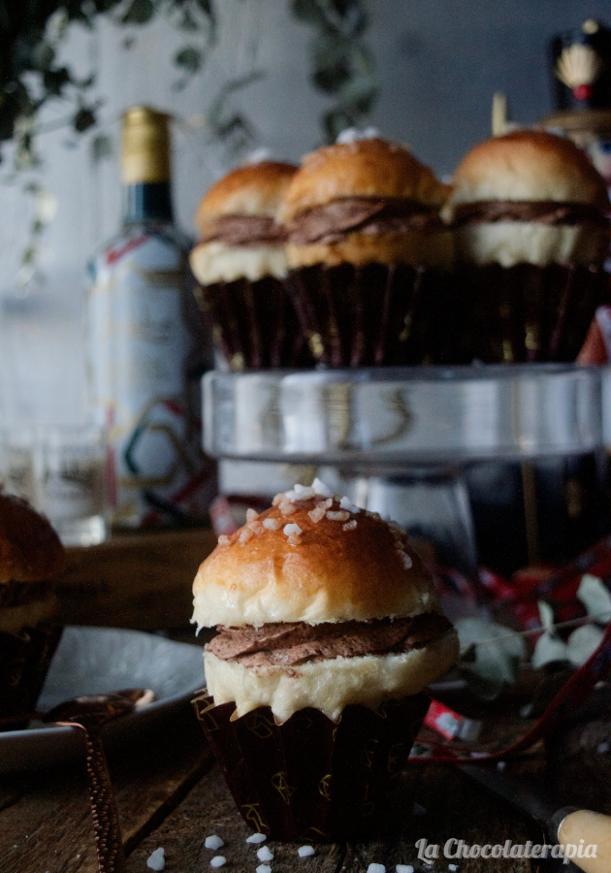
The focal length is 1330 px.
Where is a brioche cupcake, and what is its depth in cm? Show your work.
Pixel: (317, 663)
Edges: (311, 838), (320, 483)
Size in the image = √((320 - 311)² + (838 - 483)²) = 355 px
True size ≈ 11.2 cm
Distance from the camera = focal length × true size / size in the image = 1330 × 11.2 / 355 = 42.0 cm
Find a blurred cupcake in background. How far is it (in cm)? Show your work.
Pixel: (368, 253)
Edges: (350, 131), (383, 364)
Size in the image = √((383 - 350)² + (364 - 131)²) = 235 px
True size ≈ 10.4 cm
Distance from the camera = focal length × true size / size in the image = 1330 × 10.4 / 235 = 58.9 cm
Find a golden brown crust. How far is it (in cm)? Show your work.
Pixel: (311, 572)
Edges: (195, 580), (422, 566)
Size in the image = √((422 - 195)² + (580 - 566)²) = 227 px
True size ≈ 7.2 cm
Distance from the camera = focal length × true size / size in the image = 1330 × 7.2 / 227 = 42.2 cm
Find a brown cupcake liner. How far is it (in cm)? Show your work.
Pixel: (313, 766)
Edges: (220, 766), (404, 762)
Size in the image = √((404 - 220)² + (766 - 762)²) = 184 px
True size ≈ 5.9 cm
Distance from the camera = focal length × true size / size in the image = 1330 × 5.9 / 184 = 42.6 cm
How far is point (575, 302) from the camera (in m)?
0.616
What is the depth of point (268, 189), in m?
0.632
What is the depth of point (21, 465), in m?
0.681
